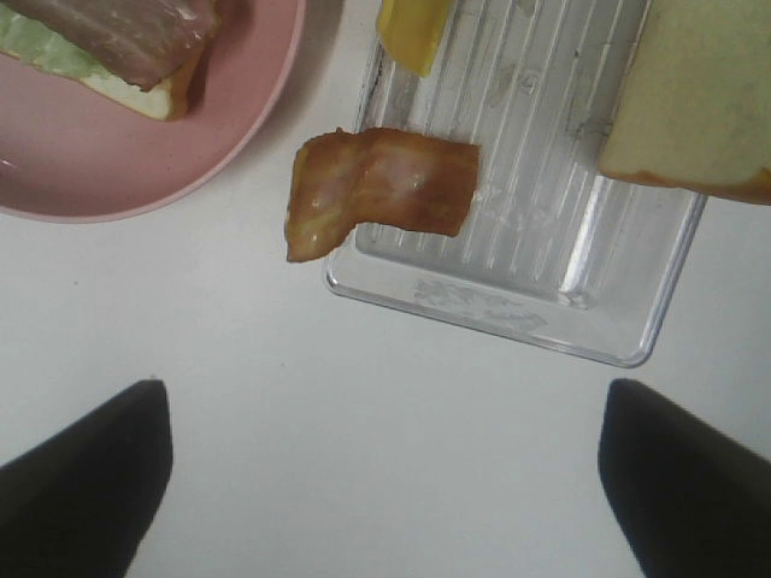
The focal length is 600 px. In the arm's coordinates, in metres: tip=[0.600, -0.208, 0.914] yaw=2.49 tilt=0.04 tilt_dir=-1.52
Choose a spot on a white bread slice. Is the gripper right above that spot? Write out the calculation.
White bread slice: at (692, 127)
Where the gripper would land: (388, 221)
Gap right in the image ≈ 0.101 m
Gap up in the image ≈ 0.048 m
Image right, in the arm's axes = (cos(yaw), sin(yaw)) = (cos(2.49), sin(2.49)) = (-0.795, 0.606)
Image up, in the arm's axes = (-sin(yaw), cos(yaw)) = (-0.606, -0.795)
Move = gap right × image right + gap up × image up = 0.101 × (-0.795, 0.606) + 0.048 × (-0.606, -0.795) = (-0.109, 0.023) m
Target = tip + move = (0.600, -0.208) + (-0.109, 0.023) = (0.491, -0.185) m
Length of the move = √((-0.109)² + 0.023²) = 0.111 m
Lined up (within 0.02 m)? 0.111 ≥ 0.02, so no
